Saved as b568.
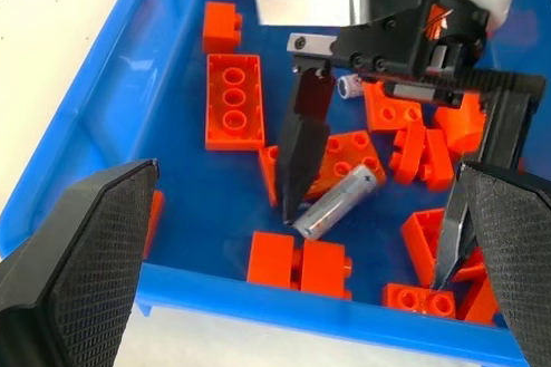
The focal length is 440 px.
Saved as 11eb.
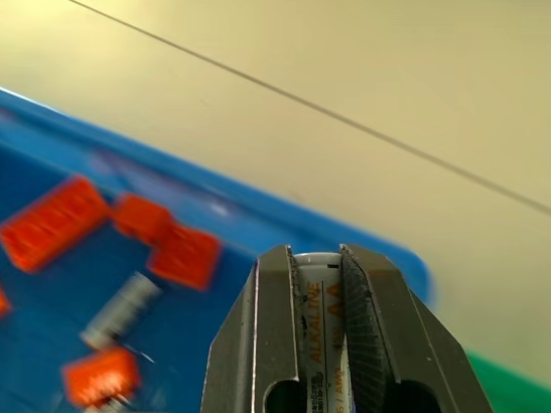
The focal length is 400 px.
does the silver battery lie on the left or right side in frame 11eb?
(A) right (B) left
B
